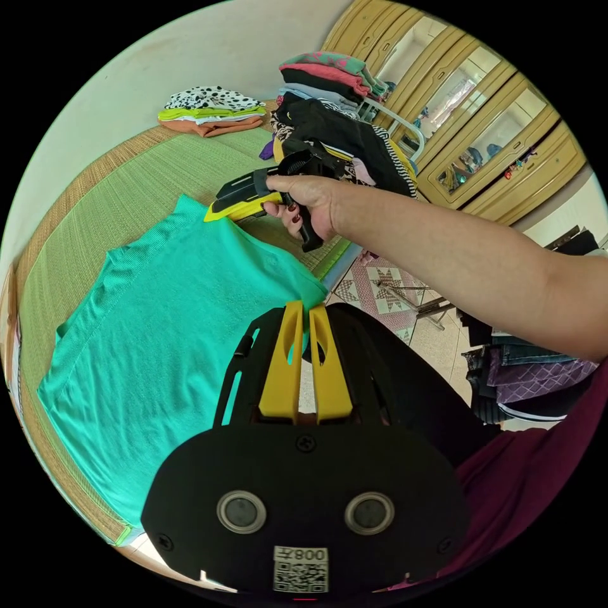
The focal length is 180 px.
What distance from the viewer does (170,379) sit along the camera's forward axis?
0.632 ft

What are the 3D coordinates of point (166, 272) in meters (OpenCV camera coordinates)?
(-0.225, -0.058, 0.232)

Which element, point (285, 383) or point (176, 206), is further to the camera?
point (176, 206)

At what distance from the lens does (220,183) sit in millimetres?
318

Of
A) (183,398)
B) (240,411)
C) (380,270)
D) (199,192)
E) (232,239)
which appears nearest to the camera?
(240,411)

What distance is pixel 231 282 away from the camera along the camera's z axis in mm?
243

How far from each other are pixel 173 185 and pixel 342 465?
0.54 meters

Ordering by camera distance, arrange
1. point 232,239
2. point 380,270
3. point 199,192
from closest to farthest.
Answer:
point 232,239
point 199,192
point 380,270

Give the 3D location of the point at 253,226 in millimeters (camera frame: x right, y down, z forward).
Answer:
(-96, -151, 301)

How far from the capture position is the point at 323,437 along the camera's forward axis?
0.05 m

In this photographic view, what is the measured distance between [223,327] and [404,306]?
114.7 centimetres

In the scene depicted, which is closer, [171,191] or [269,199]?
[269,199]

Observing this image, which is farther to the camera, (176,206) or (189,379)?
(176,206)

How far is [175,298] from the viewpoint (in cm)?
22.6

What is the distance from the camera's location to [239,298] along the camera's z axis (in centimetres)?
23.9

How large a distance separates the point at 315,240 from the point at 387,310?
3.112ft

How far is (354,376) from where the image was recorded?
0.07 m

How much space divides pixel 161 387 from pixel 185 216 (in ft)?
0.95

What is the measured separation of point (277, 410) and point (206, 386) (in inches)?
7.74

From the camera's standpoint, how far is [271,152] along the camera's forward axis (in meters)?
0.37

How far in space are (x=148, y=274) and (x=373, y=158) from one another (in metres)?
0.54

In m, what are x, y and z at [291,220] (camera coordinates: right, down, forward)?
(-0.019, -0.113, 0.212)

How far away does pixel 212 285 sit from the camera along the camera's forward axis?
24.0 centimetres
